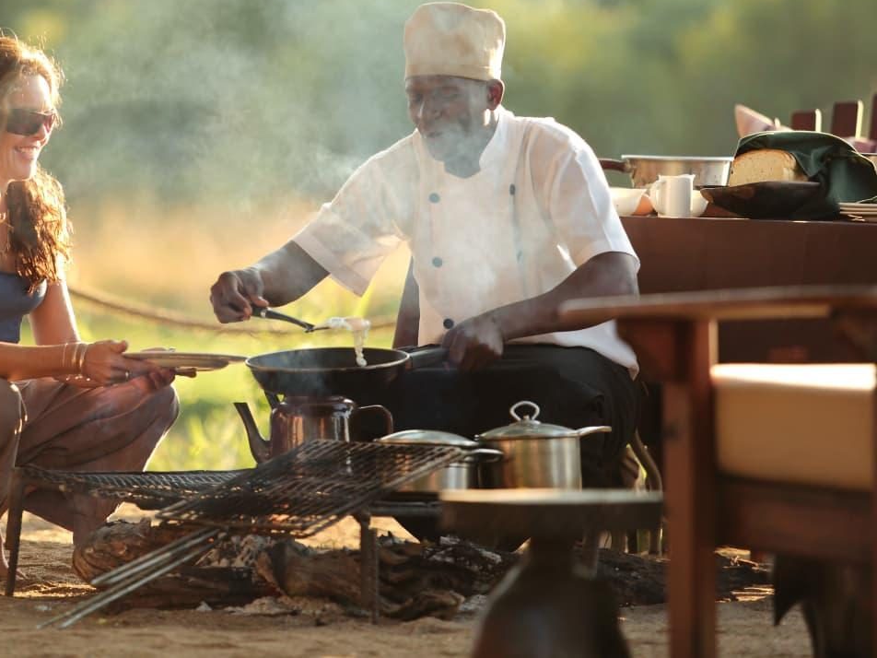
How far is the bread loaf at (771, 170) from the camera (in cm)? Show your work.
Opposite edges: (727, 182), (806, 176)
Real size ~ 26.0 cm
Size in the image = sqrt((806 - 727)**2 + (182 - 176)**2) = 79 px
Focal length ~ 2940 px
Distance = focal length * real size / size in the image = 2940 * 26.0 / 79 = 967.6 cm
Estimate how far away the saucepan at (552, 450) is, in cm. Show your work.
Opposite edges: (487, 431), (607, 433)
Real size ~ 30.1 cm
Size in the image = sqrt((607 - 487)**2 + (433 - 431)**2) = 120 px
Distance = focal length * real size / size in the image = 2940 * 30.1 / 120 = 737.5 cm
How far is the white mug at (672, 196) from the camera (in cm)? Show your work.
Opposite edges: (649, 189), (694, 189)
Real size ~ 15.2 cm
Size in the image = 694 - 649 = 45 px
Distance = focal length * real size / size in the image = 2940 * 15.2 / 45 = 993.1 cm
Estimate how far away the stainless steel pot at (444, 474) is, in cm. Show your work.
Opposite edges: (379, 439), (501, 456)
Real size ~ 30.7 cm
Size in the image = sqrt((501 - 379)**2 + (456 - 439)**2) = 123 px
Distance = focal length * real size / size in the image = 2940 * 30.7 / 123 = 733.8 cm
